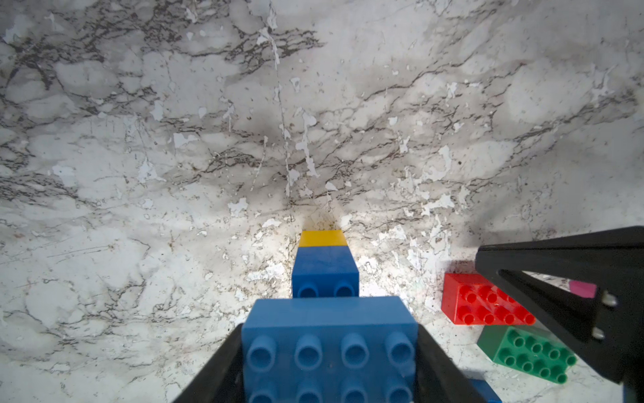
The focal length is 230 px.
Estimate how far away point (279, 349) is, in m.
0.077
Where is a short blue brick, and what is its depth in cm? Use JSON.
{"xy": [325, 269], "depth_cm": 10.8}
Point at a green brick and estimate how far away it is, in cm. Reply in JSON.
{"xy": [526, 349], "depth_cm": 18.1}
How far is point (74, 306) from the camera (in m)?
0.183
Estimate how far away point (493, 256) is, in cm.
14.9
